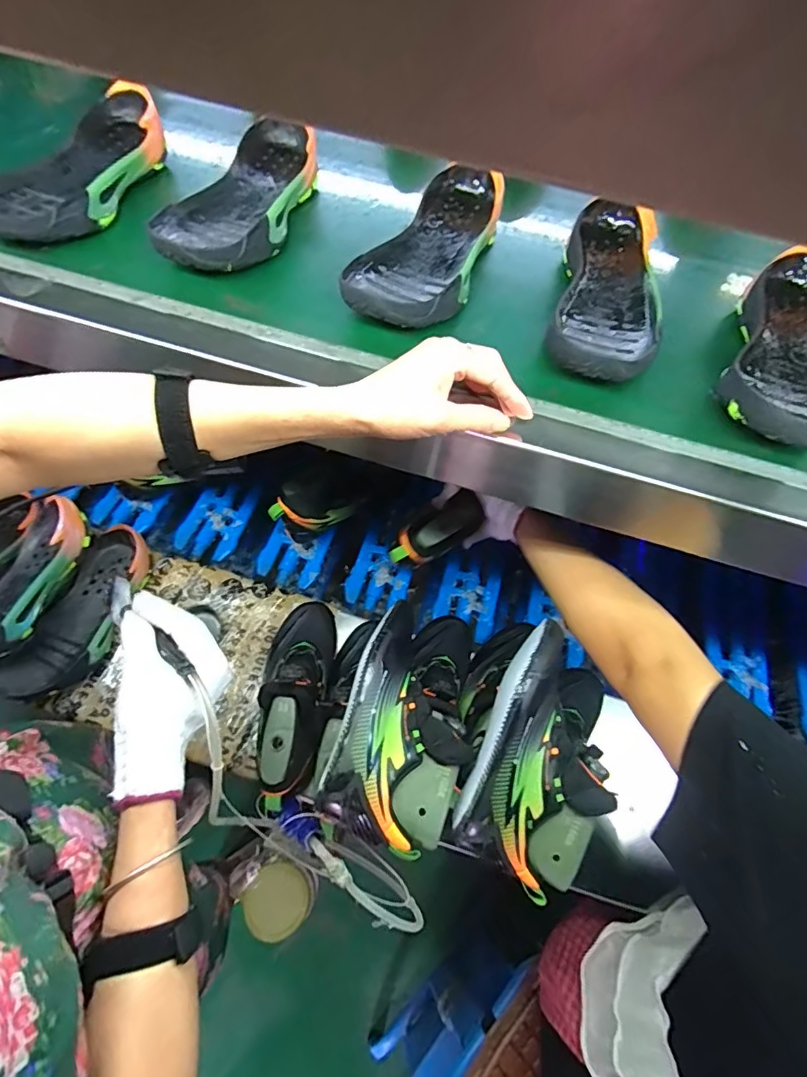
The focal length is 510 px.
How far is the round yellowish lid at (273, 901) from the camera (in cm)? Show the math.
Endpoints: (304, 868), (252, 936)
Physical span ≈ 9.7 cm
Span in the image = √((304 − 252)² + (936 − 868)²) = 86 px
Distance from the camera = focal length × physical span / span in the image = 510 × 9.7 / 86 = 57.5 cm
